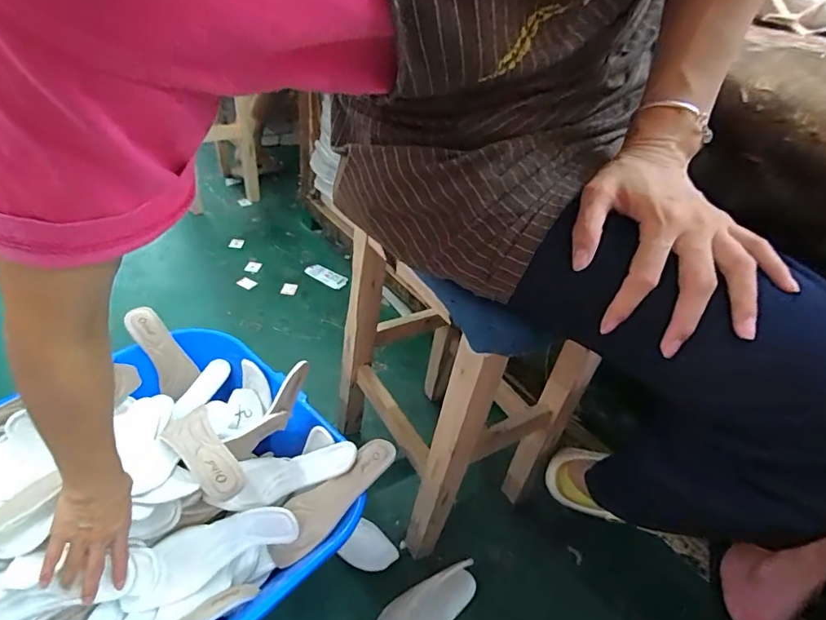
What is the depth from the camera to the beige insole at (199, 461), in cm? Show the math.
Opposite edges: (180, 418), (231, 499)
True size parallel to the image plane ≈ 13.3 cm
Size in pixels = √((231 − 180)² + (499 − 418)²) = 96 px
Focal length ≈ 460 px
Distance = focal length × true size / size in pixels = 460 × 13.3 / 96 = 63.7 cm
